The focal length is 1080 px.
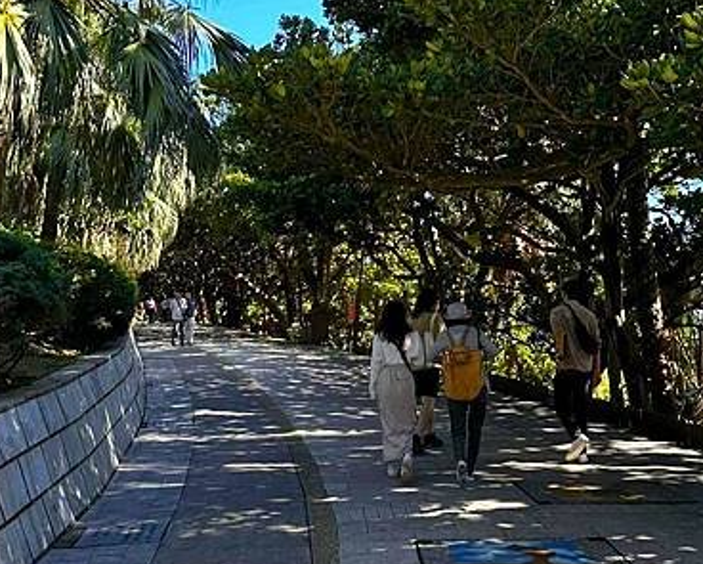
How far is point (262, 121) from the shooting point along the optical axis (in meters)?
7.04

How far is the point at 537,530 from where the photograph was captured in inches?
263

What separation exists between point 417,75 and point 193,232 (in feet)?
105

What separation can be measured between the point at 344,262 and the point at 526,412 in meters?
16.5

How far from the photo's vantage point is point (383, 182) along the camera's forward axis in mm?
8056

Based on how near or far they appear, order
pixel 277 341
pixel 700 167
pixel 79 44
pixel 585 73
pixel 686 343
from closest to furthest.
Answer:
1. pixel 585 73
2. pixel 700 167
3. pixel 79 44
4. pixel 686 343
5. pixel 277 341

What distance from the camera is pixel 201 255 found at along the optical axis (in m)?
40.8

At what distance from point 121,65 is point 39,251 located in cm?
305

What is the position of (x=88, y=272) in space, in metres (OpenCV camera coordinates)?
(-3.39, -0.13, 13.99)

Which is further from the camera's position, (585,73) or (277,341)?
(277,341)

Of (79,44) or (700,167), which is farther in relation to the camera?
(79,44)

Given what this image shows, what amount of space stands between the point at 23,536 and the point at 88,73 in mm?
6317

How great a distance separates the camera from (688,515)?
7181 millimetres

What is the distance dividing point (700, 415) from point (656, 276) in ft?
10.6

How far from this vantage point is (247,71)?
23.1ft

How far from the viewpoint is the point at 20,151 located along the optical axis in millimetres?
11677

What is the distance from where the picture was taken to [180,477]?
9286 mm

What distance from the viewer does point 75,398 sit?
8.50 metres

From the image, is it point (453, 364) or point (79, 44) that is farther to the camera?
point (79, 44)

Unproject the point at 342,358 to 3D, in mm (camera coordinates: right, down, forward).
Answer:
(-182, 1620, 23084)

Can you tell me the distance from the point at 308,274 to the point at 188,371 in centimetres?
900

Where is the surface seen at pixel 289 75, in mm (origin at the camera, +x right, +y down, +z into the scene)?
(-388, -1288, 6683)

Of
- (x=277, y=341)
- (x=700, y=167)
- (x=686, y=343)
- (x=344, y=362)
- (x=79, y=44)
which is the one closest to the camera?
(x=700, y=167)
